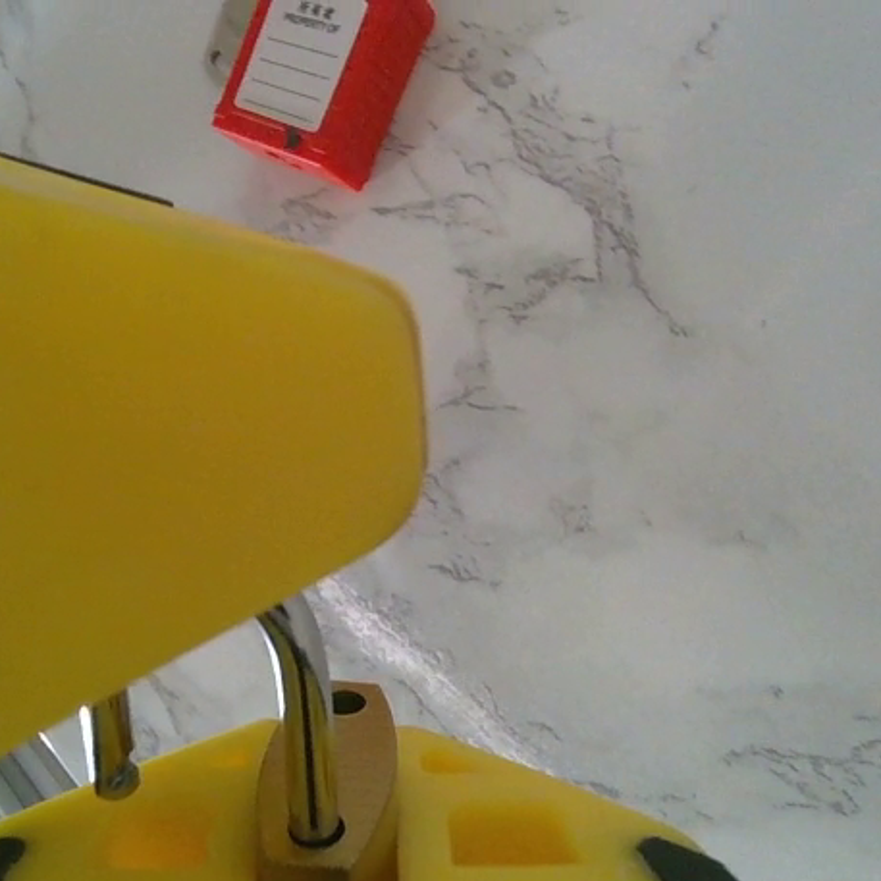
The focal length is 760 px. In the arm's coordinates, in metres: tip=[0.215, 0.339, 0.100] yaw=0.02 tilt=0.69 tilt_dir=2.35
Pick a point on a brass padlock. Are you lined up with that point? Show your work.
Brass padlock: at (326, 820)
Spot straight below the gripper: (529, 649)
Offset right in the picture ≈ 0.012 m, ignoring height (the point only appears left of the landing spot because of the viewpoint)
Offset up in the picture ≈ 0.003 m
Picture right, in the arm's axes = (cos(yaw), sin(yaw)) = (cos(0.02), sin(0.02)) = (1.000, 0.020)
Picture up, in the arm's axes = (-sin(yaw), cos(yaw)) = (-0.020, 1.000)
Move = offset right × picture right + offset up × picture up = 0.012 × (1.000, 0.020) + 0.003 × (-0.020, 1.000) = (0.012, 0.003) m
Goal = tip + move = (0.215, 0.339) + (0.012, 0.003) = (0.227, 0.342) m
Distance to move = √(0.012² + 0.003²) = 0.012 m
Lined up (within 0.02 m)? 0.012 < 0.02, so yes
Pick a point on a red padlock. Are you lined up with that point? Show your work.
Red padlock: at (320, 80)
Spot straight below the gripper: (529, 649)
Offset right in the picture ≈ -0.039 m
Offset up in the picture ≈ 0.130 m
Picture right, in the arm's axes = (cos(yaw), sin(yaw)) = (cos(0.02), sin(0.02)) = (1.000, 0.020)
Picture up, in the arm's axes = (-sin(yaw), cos(yaw)) = (-0.020, 1.000)
Move = offset right × picture right + offset up × picture up = -0.039 × (1.000, 0.020) + 0.130 × (-0.020, 1.000) = (-0.042, 0.129) m
Goal = tip + move = (0.215, 0.339) + (-0.042, 0.129) = (0.173, 0.468) m
Distance to move = √((-0.042)² + 0.129²) = 0.136 m
Lined up (within 0.02 m)? 0.136 ≥ 0.02, so no
